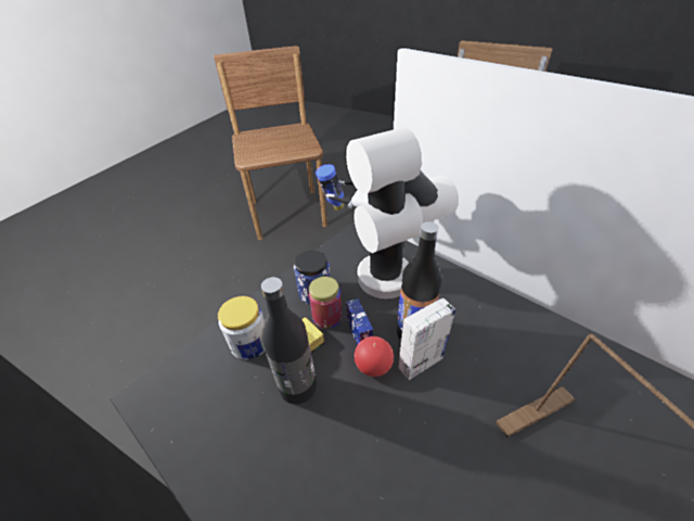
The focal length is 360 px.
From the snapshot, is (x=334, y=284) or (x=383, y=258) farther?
(x=383, y=258)

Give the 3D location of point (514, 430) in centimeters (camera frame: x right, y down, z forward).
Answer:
(29.9, 30.3, 63.9)

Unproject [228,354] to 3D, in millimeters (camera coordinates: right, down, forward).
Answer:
(-261, 206, 789)

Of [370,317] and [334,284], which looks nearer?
[334,284]

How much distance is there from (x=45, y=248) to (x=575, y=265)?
2580 millimetres

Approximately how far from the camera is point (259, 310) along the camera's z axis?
2.445 feet

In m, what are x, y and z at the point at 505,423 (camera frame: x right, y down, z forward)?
(0.287, 0.295, 0.648)

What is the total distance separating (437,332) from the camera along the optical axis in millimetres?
666

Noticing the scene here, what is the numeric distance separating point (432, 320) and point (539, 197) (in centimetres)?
50.6

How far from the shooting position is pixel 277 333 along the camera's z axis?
563 millimetres

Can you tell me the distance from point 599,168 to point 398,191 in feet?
1.477

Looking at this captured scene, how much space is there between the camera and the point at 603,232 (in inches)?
33.32

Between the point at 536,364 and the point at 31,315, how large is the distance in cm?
209.9

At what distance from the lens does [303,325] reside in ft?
1.961

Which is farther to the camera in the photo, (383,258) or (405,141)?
(383,258)

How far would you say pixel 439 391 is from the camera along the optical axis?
0.710 m

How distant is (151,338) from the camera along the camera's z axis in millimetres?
1568

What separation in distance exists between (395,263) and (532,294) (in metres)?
0.506

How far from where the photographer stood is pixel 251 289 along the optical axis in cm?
176.0

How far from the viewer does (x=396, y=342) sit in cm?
79.6

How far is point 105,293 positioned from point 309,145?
1256 millimetres
